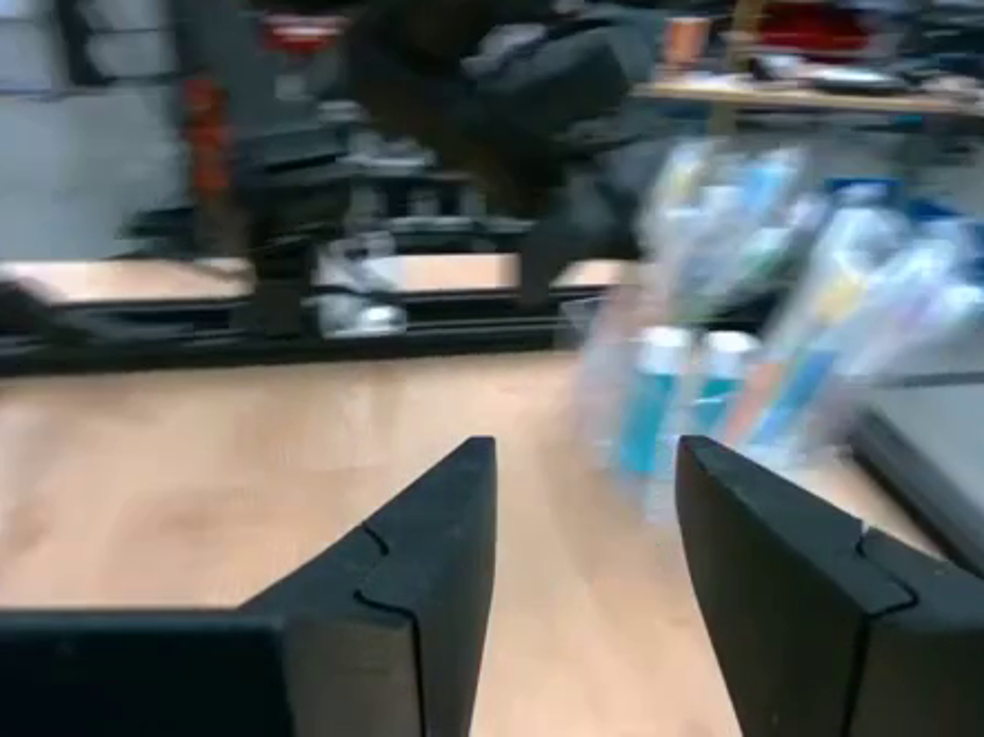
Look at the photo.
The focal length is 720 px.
1. Measure how far the white cap at pixel (727, 347) is from the gripper's fingertips.
(1) 13.8 centimeters
(2) 20.6 centimeters
(3) 30.8 centimeters
3
